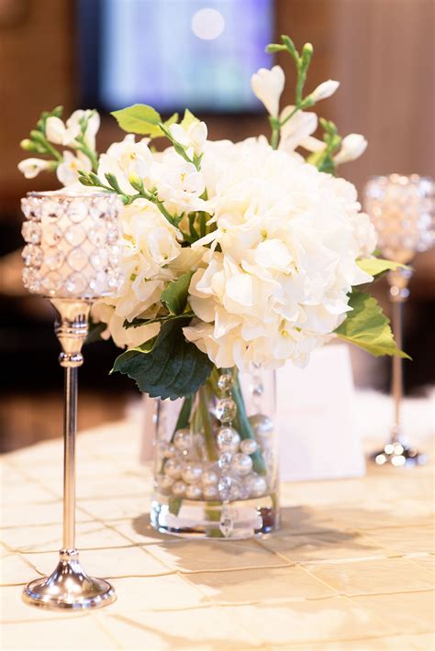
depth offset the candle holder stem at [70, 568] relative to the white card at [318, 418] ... -1.5 ft
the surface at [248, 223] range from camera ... 4.5 ft
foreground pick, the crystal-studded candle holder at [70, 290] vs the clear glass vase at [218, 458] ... the crystal-studded candle holder
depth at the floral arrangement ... 4.5 ft
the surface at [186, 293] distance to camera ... 4.7 ft
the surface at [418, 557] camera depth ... 4.8 ft
